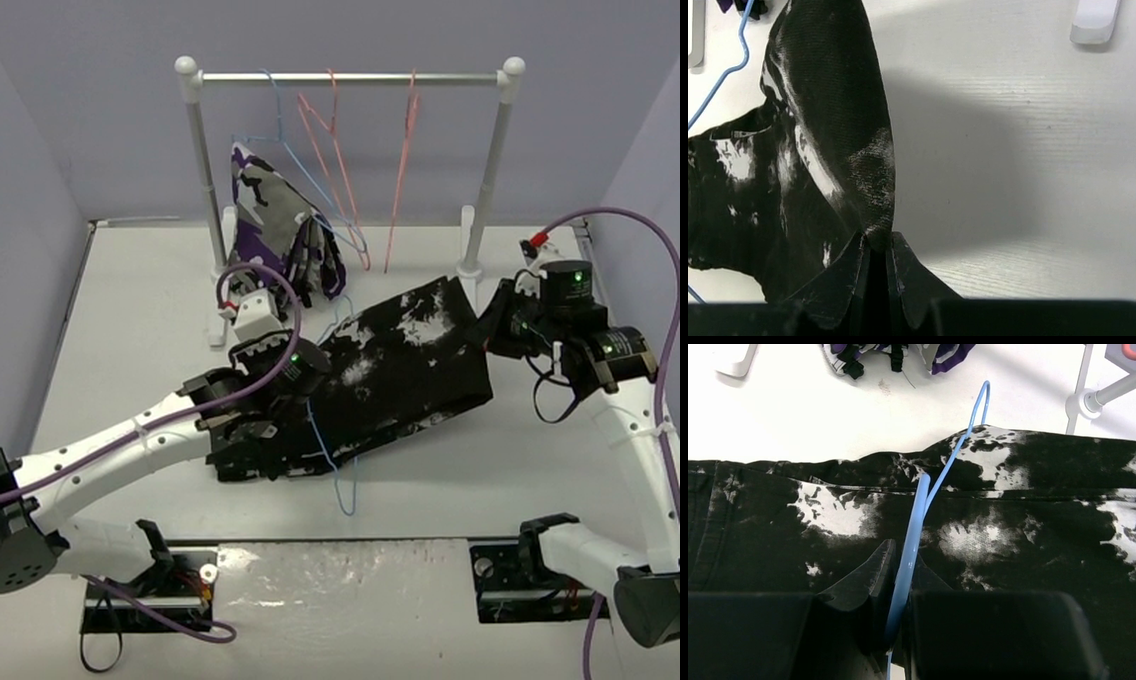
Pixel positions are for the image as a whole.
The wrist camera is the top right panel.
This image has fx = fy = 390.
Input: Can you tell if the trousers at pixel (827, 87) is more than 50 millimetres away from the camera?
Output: Yes.
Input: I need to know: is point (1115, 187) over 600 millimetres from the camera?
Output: No.
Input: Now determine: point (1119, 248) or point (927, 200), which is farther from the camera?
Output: Point (927, 200).
